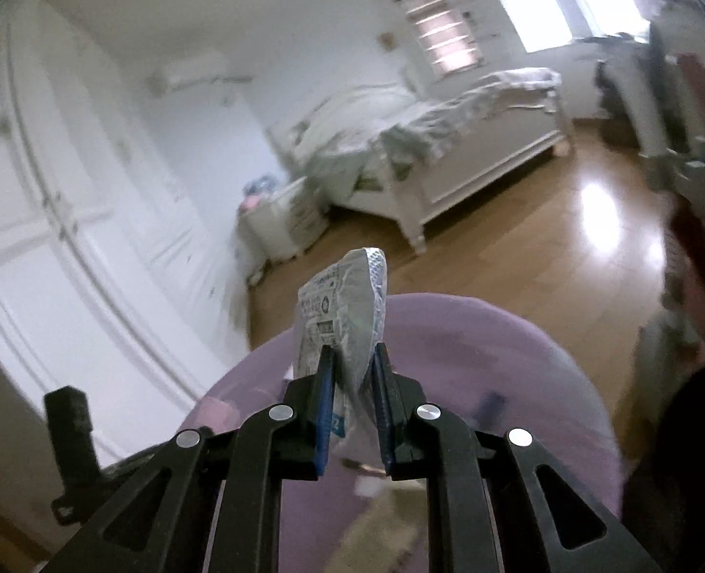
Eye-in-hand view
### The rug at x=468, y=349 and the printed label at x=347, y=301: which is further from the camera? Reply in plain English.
Seen from the camera, of the rug at x=468, y=349 and the printed label at x=347, y=301 the further one is the rug.

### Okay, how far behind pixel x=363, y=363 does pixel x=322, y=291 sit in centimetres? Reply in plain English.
Pixel x=322, y=291 is more remote from the camera than pixel x=363, y=363 by 2.7 centimeters.

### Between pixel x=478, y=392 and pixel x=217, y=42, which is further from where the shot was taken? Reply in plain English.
Between pixel x=217, y=42 and pixel x=478, y=392, the object deeper in the scene is pixel x=217, y=42.

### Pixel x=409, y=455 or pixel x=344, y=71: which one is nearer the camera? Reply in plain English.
Of pixel x=409, y=455 and pixel x=344, y=71, the camera is closer to pixel x=409, y=455.

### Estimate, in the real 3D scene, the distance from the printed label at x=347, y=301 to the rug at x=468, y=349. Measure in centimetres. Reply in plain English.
distance from the printed label at x=347, y=301 to the rug at x=468, y=349 is roughly 24.3 centimeters

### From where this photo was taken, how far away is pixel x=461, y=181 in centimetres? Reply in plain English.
From the viewpoint of this photo, pixel x=461, y=181 is 166.1 centimeters away.

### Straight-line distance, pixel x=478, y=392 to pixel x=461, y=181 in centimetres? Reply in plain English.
The distance separating pixel x=478, y=392 and pixel x=461, y=181 is roughly 167.2 centimeters.

